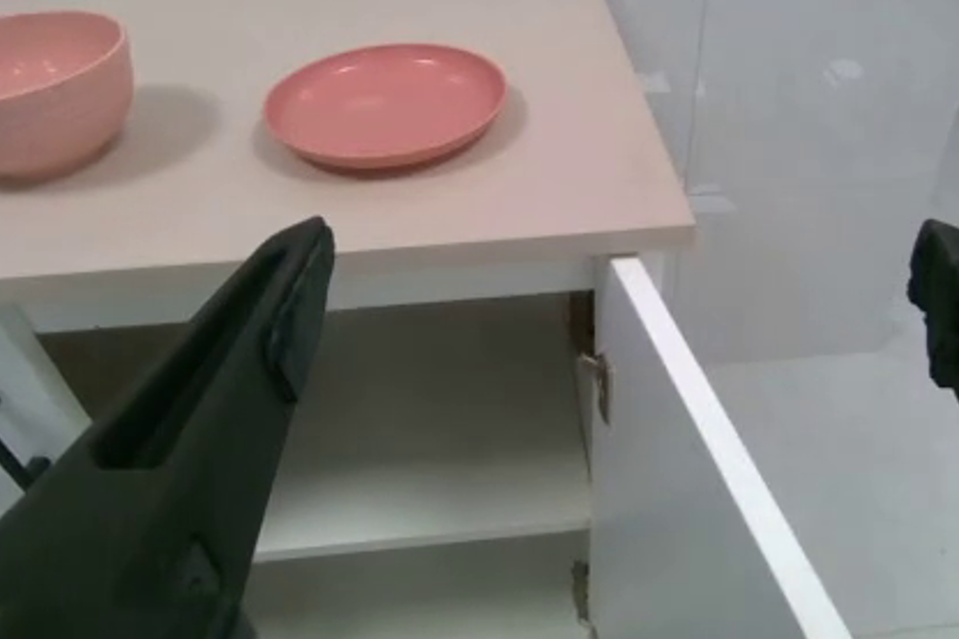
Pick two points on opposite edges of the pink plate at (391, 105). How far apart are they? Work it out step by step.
Physical size ≈ 16.1 cm
Endpoints: (266, 116), (502, 97)
Apparent size = sqrt((502 - 266)^2 + (116 - 97)^2) = 237 px
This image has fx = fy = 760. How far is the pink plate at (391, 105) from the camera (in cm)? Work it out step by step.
Depth = focal length * physical size / apparent size = 760 * 16.1 / 237 = 51.6 cm
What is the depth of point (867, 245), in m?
1.28
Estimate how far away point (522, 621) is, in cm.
89.3
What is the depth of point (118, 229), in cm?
44.4
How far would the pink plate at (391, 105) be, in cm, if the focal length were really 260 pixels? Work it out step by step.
Depth = focal length * physical size / apparent size = 260 * 16.1 / 237 = 17.7 cm
